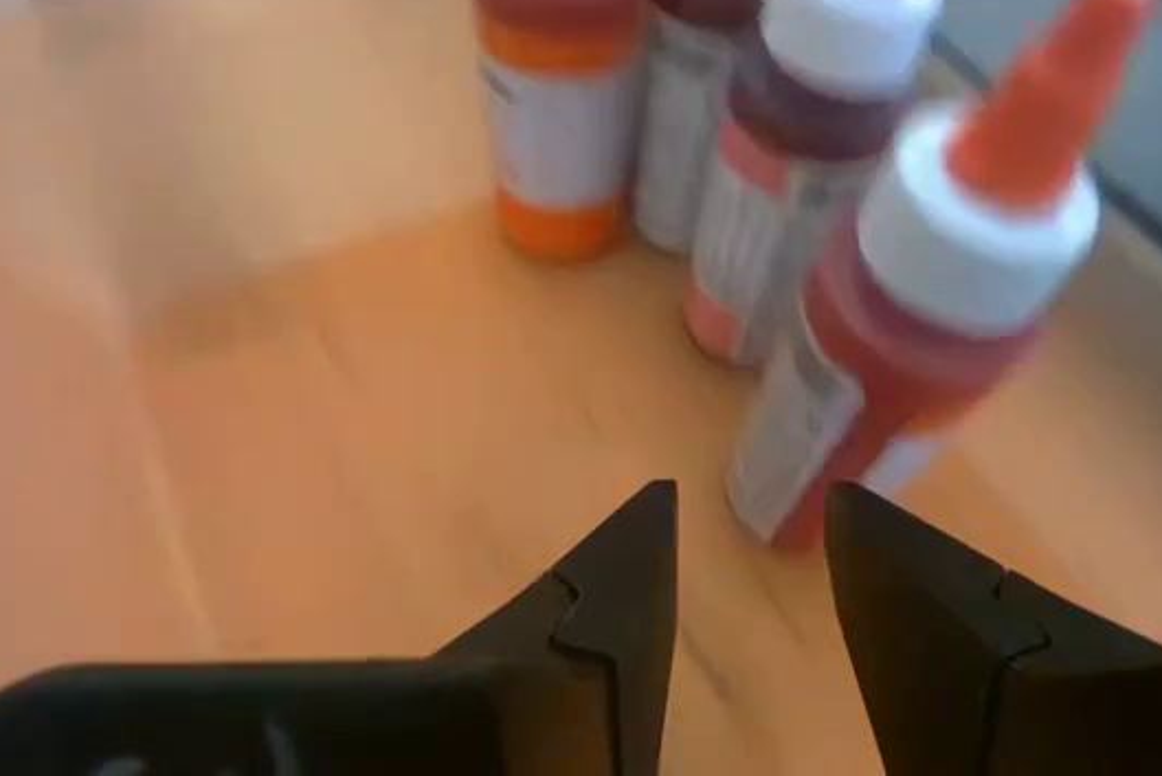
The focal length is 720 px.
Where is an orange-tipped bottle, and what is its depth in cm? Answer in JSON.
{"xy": [934, 282], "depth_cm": 10.0}
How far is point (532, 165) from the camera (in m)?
0.169
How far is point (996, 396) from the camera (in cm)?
19.1
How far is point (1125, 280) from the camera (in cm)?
22.0
